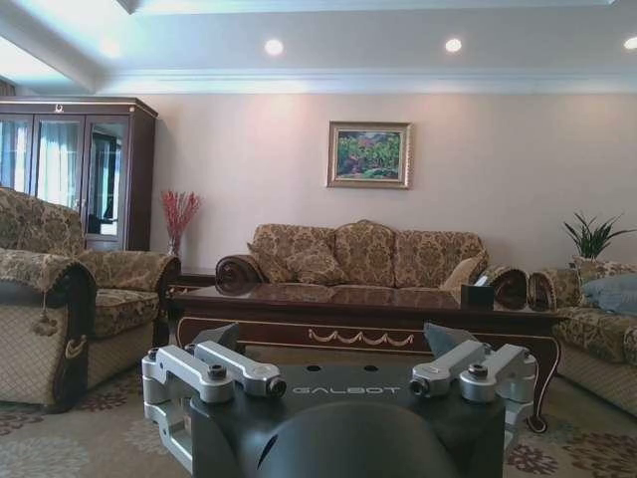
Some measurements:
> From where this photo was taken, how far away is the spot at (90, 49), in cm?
362.2 cm
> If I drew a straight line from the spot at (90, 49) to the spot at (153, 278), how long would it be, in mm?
2621 mm
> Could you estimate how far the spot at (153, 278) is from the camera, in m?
2.384 m
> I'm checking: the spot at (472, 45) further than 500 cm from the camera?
nope
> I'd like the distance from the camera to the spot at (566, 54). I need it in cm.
335.5 cm
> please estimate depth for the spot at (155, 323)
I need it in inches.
95.0 in
